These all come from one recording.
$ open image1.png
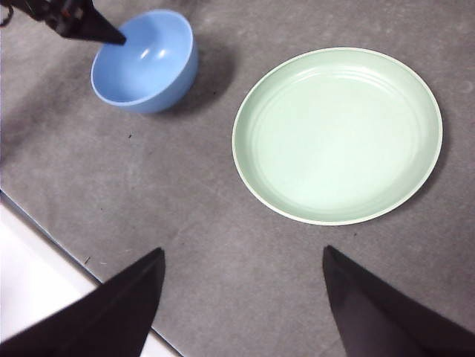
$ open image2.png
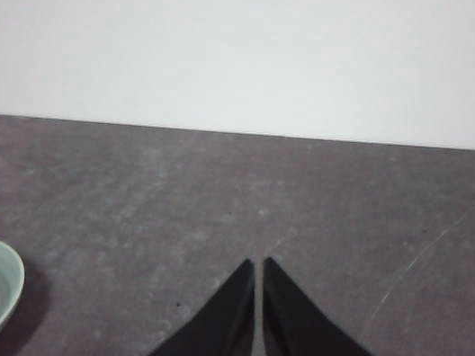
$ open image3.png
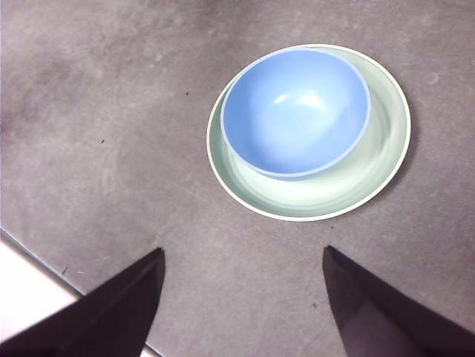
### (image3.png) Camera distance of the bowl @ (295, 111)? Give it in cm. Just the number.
37

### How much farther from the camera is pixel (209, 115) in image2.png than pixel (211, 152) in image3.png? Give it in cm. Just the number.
39

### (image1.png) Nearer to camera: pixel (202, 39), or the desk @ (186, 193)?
desk @ (186, 193)

